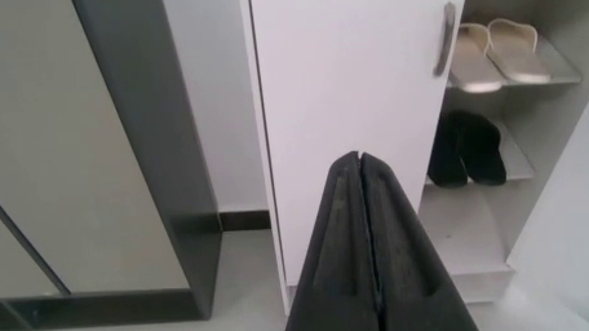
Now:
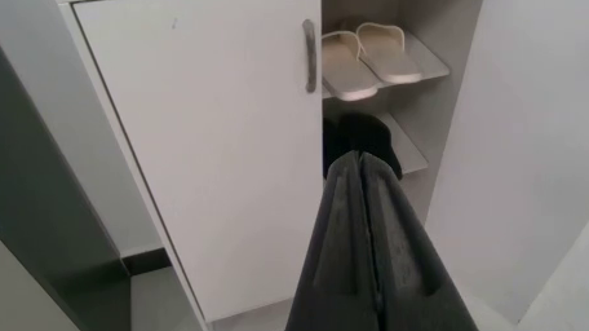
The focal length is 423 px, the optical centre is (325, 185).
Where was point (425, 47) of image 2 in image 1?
[557, 51]
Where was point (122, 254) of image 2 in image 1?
[220, 208]
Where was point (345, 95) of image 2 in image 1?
[468, 86]
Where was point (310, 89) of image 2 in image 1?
[437, 73]
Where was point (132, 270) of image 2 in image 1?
[225, 226]
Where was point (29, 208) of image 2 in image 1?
[162, 146]
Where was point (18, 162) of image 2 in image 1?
[161, 104]
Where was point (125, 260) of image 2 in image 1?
[222, 215]
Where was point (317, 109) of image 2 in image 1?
[439, 95]
